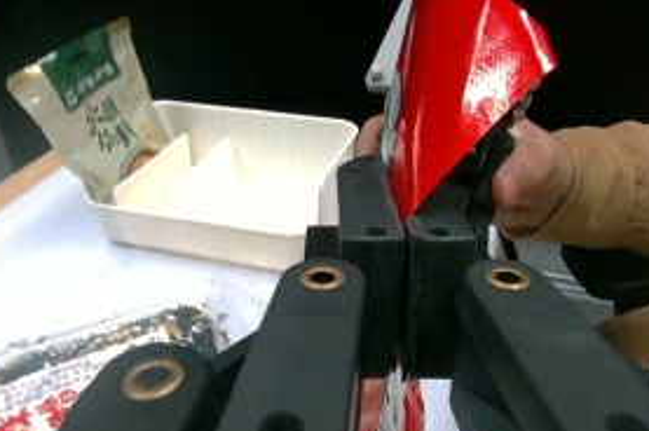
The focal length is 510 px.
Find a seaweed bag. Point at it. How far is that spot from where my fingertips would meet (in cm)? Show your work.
Where the fingertips would meet: pixel (373, 201), depth: about 10.8 cm
Seaweed bag: pixel (80, 90), depth: about 43.6 cm
Forward = object depth - fingertip depth = 43.6 - 10.8 = 32.8 cm
Right of the fingertips: about -23.7 cm
Down from the fingertips: about -11.0 cm
Total distance = sqrt(forward^2 + right^2 + down^2) = sqrt(32.8^2 + (-23.7)^2 + (-11.0)^2) = 41.9 cm
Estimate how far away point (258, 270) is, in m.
0.455
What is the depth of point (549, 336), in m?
0.065
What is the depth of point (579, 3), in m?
0.838
